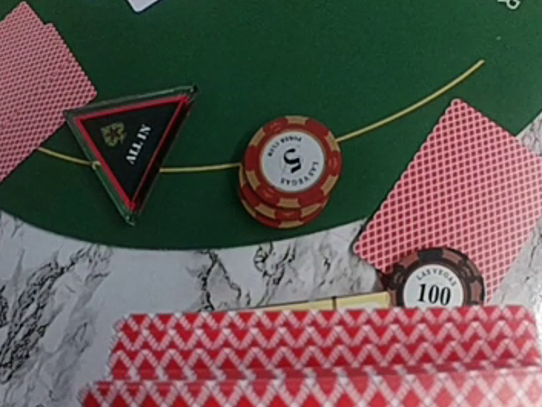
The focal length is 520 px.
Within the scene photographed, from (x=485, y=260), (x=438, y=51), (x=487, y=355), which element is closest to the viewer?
(x=487, y=355)

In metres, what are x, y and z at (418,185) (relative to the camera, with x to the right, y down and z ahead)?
(0.065, -0.009, 0.222)

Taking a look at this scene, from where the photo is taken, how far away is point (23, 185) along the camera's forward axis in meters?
0.248

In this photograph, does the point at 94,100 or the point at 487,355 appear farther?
the point at 94,100

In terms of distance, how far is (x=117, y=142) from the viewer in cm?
24.0

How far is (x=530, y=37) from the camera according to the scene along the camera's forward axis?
23.2 cm

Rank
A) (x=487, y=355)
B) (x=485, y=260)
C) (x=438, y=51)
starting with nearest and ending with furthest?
(x=487, y=355) → (x=485, y=260) → (x=438, y=51)

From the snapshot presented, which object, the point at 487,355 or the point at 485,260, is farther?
the point at 485,260

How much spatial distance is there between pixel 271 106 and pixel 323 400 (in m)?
0.196

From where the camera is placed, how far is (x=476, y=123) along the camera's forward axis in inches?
8.86

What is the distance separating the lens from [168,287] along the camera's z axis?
229 millimetres

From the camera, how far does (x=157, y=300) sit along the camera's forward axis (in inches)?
9.01

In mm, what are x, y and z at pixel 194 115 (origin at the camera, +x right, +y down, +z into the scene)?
(-36, -42, 243)

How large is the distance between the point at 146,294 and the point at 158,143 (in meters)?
0.069

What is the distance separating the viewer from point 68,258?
0.238m

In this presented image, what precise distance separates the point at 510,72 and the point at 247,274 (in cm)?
15.8

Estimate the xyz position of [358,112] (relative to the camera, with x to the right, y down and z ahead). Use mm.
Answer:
(39, -42, 233)

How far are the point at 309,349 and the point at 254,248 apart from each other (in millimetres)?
162

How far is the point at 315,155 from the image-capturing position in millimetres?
214

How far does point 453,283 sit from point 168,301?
12.6 centimetres

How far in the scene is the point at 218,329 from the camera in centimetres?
7.0

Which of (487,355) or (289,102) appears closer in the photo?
(487,355)

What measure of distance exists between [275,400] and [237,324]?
16 millimetres
